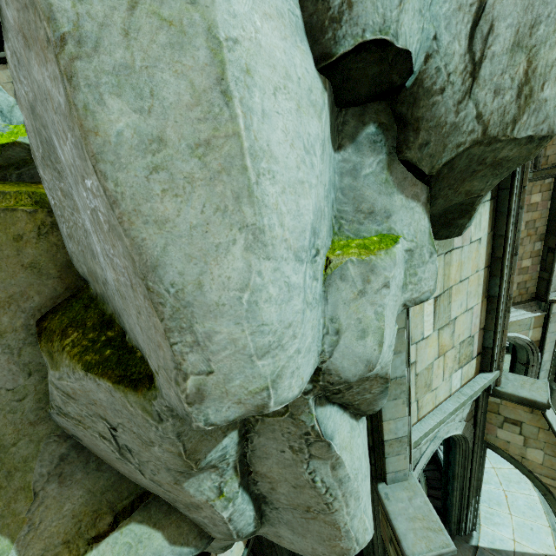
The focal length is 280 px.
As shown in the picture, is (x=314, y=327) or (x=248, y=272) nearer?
(x=248, y=272)

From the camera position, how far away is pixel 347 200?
2.64 meters

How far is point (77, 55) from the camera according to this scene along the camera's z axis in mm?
1411

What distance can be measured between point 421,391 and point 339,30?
6.60 m

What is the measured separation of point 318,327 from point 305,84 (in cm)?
182

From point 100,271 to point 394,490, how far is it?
6631mm

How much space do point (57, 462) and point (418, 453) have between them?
286 inches

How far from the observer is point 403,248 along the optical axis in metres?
2.79

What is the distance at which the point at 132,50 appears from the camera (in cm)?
142

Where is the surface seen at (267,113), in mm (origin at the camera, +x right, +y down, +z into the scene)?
(-65, -978, 1652)

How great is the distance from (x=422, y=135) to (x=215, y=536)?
18.4 feet

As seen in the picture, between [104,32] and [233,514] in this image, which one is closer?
[104,32]

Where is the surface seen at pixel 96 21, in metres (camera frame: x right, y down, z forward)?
(-0.91, -1.28, 1.39)

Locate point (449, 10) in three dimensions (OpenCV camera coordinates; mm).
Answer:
(1357, -2113, 2199)

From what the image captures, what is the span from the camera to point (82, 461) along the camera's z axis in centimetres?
370

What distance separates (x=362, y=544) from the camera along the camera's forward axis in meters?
3.72

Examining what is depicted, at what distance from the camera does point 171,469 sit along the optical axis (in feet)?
10.2

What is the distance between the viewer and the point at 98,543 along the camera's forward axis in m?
3.62

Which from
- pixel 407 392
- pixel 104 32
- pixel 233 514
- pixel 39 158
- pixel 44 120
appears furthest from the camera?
pixel 407 392

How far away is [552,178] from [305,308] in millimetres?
12887

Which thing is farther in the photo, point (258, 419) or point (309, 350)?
point (258, 419)

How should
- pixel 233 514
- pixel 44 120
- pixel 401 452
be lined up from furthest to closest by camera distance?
pixel 401 452 → pixel 233 514 → pixel 44 120

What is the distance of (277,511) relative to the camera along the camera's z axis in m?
3.94
